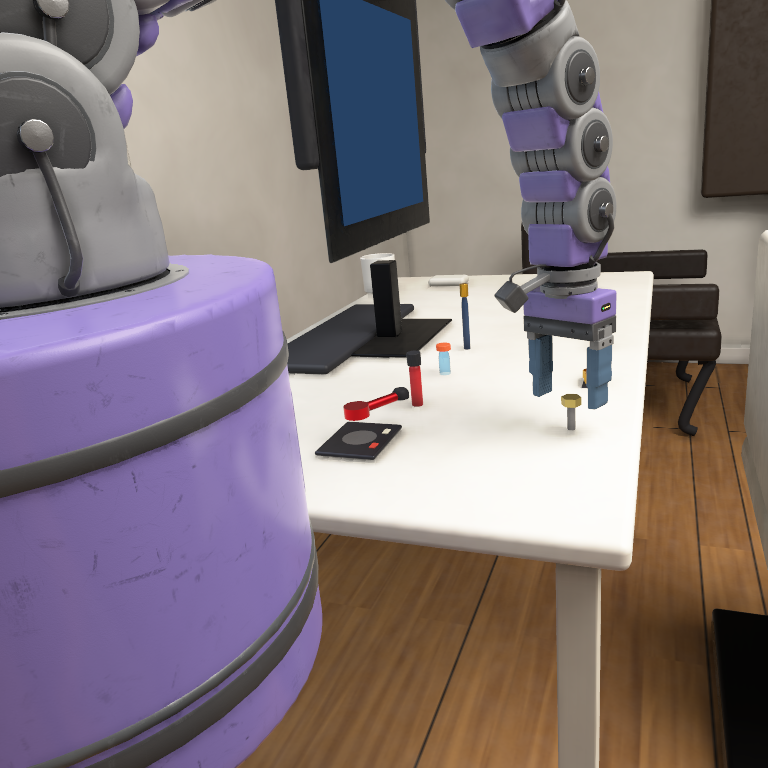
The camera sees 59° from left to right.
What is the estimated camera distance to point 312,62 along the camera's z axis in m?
0.97

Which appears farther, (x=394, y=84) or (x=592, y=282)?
(x=394, y=84)

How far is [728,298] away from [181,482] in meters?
3.37

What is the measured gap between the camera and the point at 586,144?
2.258 ft

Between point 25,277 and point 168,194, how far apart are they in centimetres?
165.4

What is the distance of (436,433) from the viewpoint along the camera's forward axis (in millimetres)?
872

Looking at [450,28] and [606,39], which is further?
[450,28]

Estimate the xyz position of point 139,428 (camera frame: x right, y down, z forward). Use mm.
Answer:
(-110, 20, 309)

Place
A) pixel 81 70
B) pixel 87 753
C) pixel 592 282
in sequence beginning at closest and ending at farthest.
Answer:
pixel 87 753 < pixel 81 70 < pixel 592 282

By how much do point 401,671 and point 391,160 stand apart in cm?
108.4

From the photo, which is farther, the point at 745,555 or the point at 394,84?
the point at 745,555

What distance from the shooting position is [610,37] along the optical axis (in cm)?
302.0

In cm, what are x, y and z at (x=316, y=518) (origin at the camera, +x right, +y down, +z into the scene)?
(-7.0, 14.0, 71.2)

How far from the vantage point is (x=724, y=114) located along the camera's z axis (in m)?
2.82

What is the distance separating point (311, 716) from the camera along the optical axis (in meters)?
1.43

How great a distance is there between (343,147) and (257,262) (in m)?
0.67

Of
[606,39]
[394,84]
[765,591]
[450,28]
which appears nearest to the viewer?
[394,84]

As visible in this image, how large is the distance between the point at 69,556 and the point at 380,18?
1.14 m

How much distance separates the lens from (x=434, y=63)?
10.893 feet

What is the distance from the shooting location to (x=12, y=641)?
29.8cm

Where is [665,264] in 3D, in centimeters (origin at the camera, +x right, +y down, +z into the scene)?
(121.3, -51.5, 294.9)

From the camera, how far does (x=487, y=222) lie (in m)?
3.48

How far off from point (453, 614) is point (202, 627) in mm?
1438
